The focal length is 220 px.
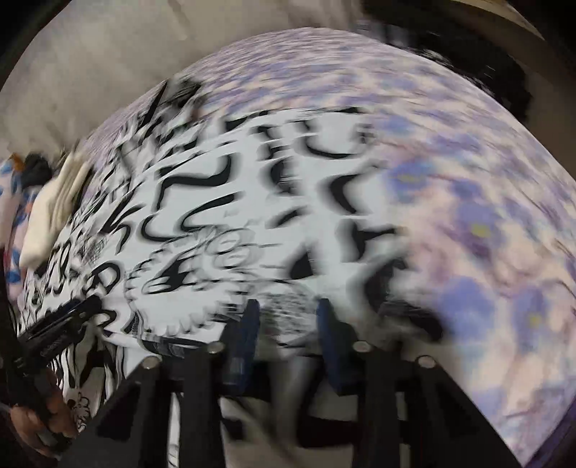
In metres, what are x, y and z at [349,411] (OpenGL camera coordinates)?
(0.031, -0.084, -0.088)

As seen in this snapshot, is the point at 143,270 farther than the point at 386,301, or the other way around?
the point at 143,270

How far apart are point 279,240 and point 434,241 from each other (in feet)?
0.350

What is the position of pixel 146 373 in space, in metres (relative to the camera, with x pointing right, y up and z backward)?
(-0.051, -0.045, -0.058)

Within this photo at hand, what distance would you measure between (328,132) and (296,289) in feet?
0.511

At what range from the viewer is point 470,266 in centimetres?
10.6

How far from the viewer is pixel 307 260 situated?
13.3 cm

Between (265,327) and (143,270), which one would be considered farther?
(143,270)

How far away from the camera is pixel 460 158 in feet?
0.497

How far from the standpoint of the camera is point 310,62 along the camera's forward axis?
1.134 ft

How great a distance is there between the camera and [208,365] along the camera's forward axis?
0.067 m

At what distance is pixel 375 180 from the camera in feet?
0.475

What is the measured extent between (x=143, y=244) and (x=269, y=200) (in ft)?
0.438

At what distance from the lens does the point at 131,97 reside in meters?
0.811

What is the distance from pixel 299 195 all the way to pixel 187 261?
0.103m

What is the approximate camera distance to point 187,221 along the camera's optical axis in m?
0.189

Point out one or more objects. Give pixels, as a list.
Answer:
- purple patterned bedspread [486, 223]

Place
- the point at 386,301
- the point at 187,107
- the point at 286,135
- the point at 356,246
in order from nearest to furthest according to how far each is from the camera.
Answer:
the point at 386,301
the point at 356,246
the point at 286,135
the point at 187,107
